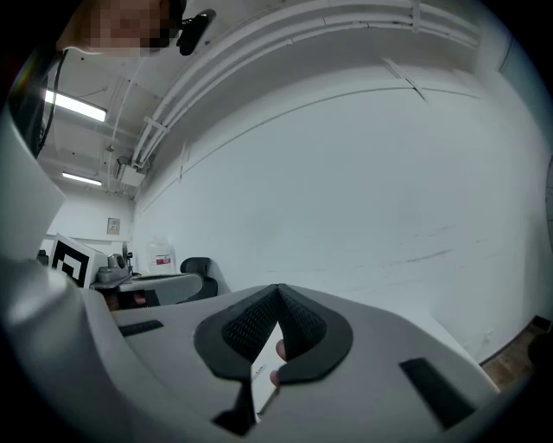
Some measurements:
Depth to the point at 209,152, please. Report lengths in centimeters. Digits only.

121.6

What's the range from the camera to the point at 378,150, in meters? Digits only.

0.561

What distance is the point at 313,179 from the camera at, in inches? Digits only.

27.8

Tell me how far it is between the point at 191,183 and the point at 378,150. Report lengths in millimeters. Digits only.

1715

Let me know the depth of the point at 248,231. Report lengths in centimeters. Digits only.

85.3

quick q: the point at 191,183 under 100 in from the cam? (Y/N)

Y

